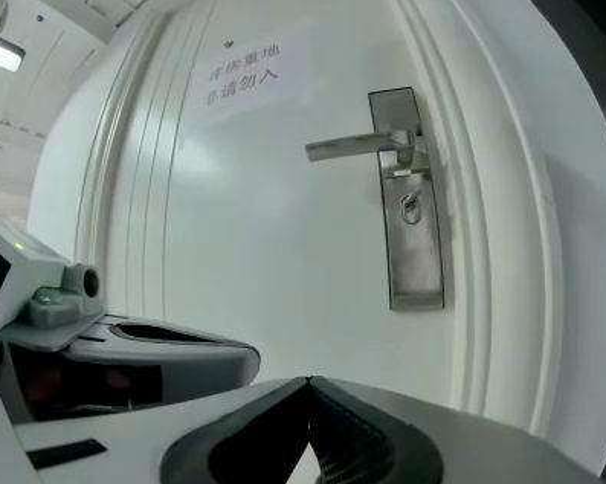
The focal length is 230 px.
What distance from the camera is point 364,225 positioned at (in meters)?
0.304

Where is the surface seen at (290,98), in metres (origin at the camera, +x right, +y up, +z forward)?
(-0.023, 0.258, 0.384)

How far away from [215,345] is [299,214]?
9.75 inches

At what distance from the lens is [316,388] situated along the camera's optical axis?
0.303ft

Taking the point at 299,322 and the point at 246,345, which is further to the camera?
the point at 299,322

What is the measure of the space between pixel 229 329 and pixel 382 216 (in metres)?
0.293

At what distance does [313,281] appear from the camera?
1.038ft

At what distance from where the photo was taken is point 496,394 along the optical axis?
0.582 feet

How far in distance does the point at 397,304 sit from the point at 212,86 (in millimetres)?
587

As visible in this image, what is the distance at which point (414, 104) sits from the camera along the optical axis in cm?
29.6

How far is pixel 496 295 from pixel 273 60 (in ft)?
1.821

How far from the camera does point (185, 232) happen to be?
42.2cm

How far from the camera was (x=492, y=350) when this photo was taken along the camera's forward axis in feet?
0.633

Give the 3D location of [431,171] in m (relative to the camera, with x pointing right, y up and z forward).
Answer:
(0.168, 0.095, 0.278)

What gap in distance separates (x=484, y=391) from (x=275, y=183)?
403mm

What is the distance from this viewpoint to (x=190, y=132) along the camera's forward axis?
1.539 ft

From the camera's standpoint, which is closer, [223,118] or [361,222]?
[361,222]

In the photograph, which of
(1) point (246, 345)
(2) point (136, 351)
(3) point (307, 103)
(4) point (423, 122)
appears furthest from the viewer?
(3) point (307, 103)

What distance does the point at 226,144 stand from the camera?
419 mm

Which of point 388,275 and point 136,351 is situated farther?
point 388,275

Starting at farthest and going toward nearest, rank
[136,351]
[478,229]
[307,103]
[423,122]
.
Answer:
[307,103] → [423,122] → [478,229] → [136,351]

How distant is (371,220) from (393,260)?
0.198 feet

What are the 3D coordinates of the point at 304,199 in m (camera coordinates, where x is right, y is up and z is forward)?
(0.002, 0.064, 0.342)
